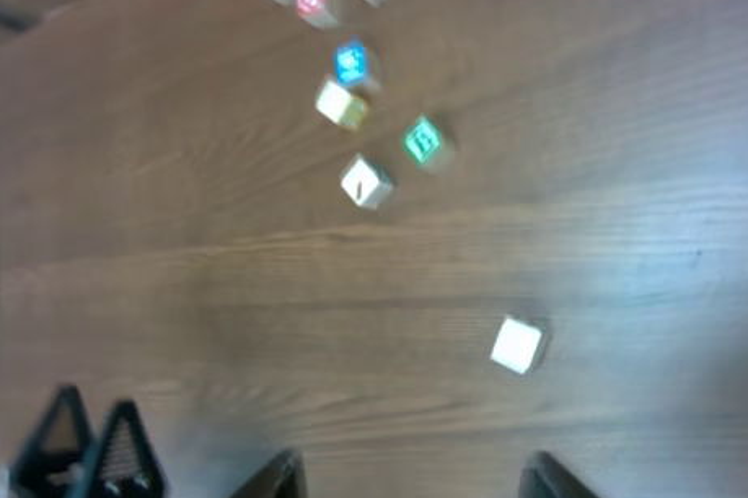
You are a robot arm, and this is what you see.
Which way should the cream hammer-marked cube seen at (522,339) slide to get farther from the centre of the photo, left or right? right
If you're looking at the blue-printed cube seen at (356,59) in the image and want to look at the cream hammer-marked cube seen at (522,339) next, which way do you shift your gaze, left or right? right
